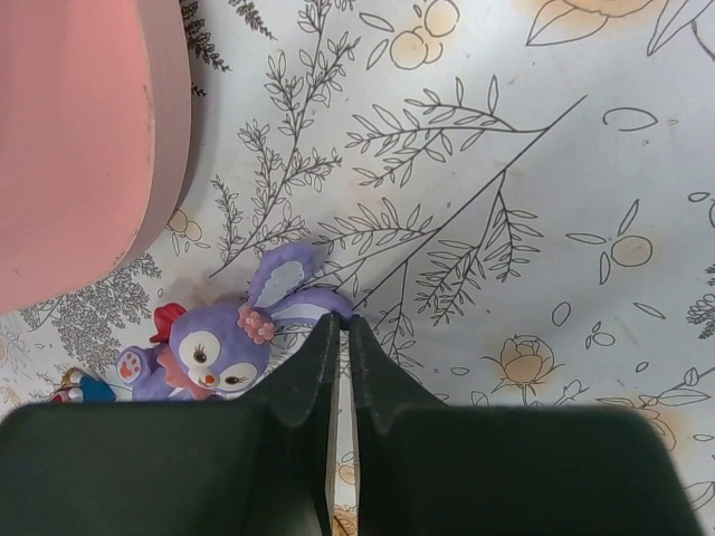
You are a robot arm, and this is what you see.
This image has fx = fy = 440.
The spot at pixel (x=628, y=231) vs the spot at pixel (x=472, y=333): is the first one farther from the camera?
No

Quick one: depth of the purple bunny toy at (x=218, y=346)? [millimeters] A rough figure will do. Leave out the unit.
146

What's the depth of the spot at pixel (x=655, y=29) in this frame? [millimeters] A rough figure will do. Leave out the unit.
90

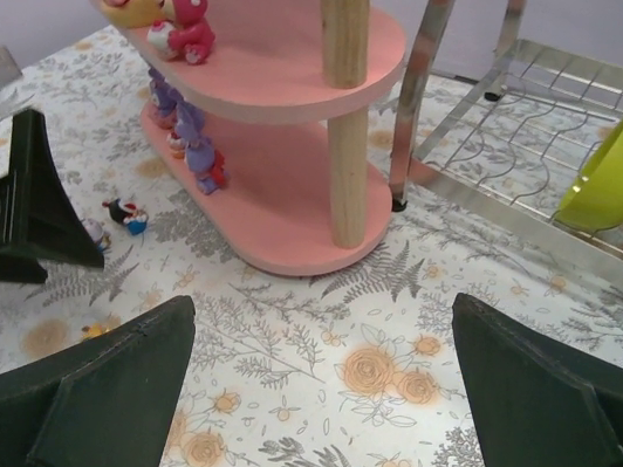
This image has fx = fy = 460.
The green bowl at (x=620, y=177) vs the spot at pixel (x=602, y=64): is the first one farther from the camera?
No

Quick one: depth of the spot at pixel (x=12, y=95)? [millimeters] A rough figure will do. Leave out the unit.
709

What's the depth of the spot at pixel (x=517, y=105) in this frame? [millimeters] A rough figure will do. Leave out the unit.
615

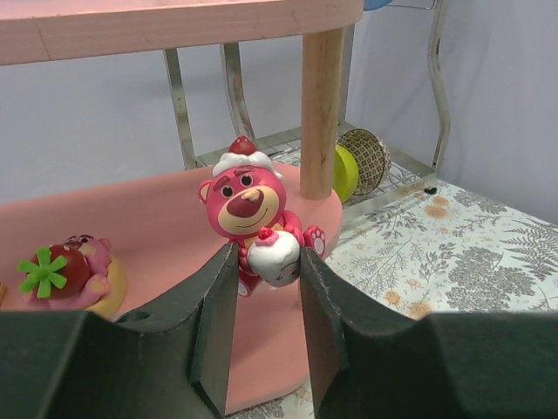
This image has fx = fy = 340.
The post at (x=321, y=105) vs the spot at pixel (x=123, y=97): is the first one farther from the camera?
No

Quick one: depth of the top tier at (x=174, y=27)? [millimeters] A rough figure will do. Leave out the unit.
141

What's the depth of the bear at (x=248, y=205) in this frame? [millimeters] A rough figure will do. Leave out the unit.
140

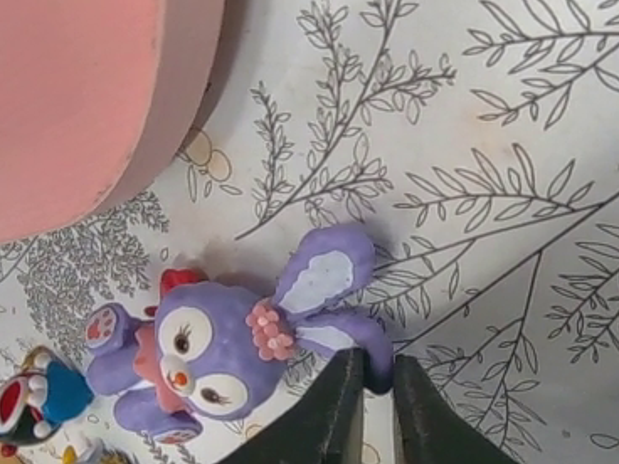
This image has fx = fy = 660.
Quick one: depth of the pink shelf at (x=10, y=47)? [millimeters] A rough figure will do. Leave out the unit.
150

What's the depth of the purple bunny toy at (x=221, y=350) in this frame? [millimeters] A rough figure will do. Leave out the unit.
148

